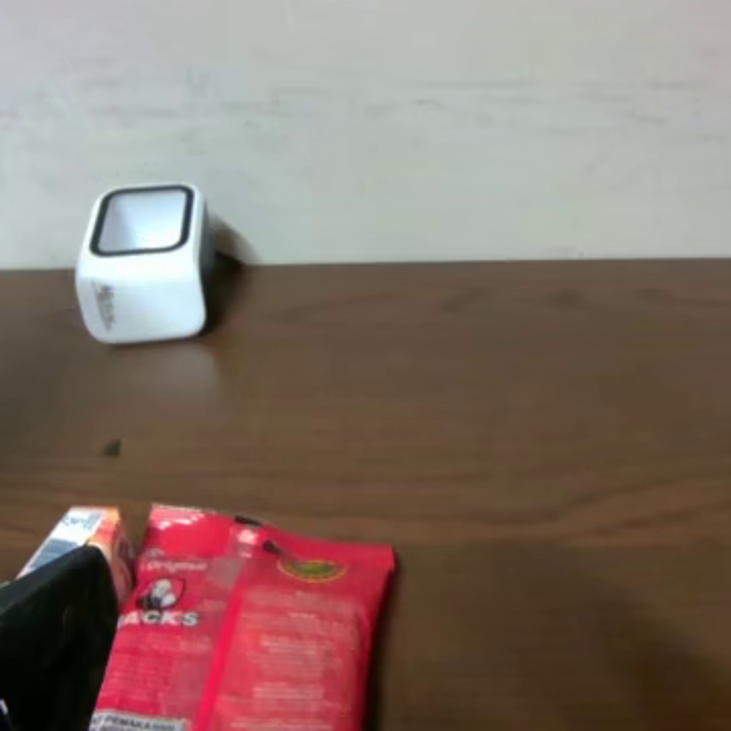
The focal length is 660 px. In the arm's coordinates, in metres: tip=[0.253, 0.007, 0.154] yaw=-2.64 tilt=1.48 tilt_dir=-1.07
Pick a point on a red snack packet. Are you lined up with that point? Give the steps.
Red snack packet: at (248, 618)
Spot straight below the gripper: below the image
Offset right in the image: about -0.074 m
Offset up in the image: about 0.098 m
Image right, in the arm's axes = (cos(yaw), sin(yaw)) = (cos(-2.64), sin(-2.64)) = (-0.877, -0.481)
Image up, in the arm's axes = (-sin(yaw), cos(yaw)) = (0.481, -0.877)
Move = offset right * image right + offset up * image up = -0.074 * (-0.877, -0.481) + 0.098 * (0.481, -0.877) = (0.112, -0.050) m
Target = tip + move = (0.253, 0.007) + (0.112, -0.050) = (0.365, -0.043) m
Length of the move = sqrt(0.112^2 + (-0.050)^2) = 0.123 m
Lined up (within 0.02 m)? 0.123 >= 0.02, so no
